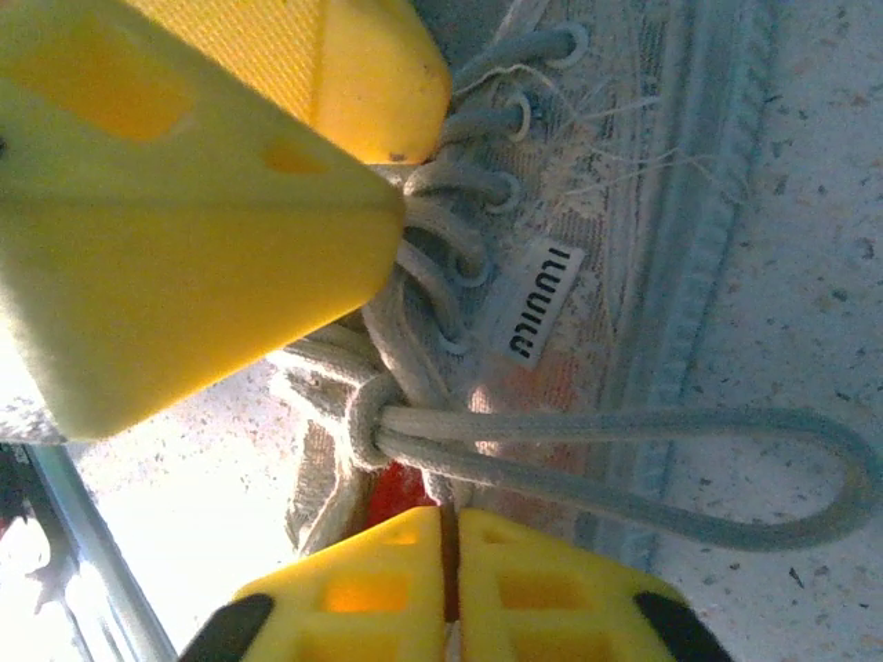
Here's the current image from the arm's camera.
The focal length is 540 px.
Left or right: which way does the sneaker travel to reach the knot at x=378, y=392 in this shot?
A. left
B. right
A
In this photo, which way must the sneaker travel vertically to reach the knot: up or down?
A. up
B. down
B
From the camera's view, compared with the knot, is the small white label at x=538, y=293 right or left?
A. left
B. right
B
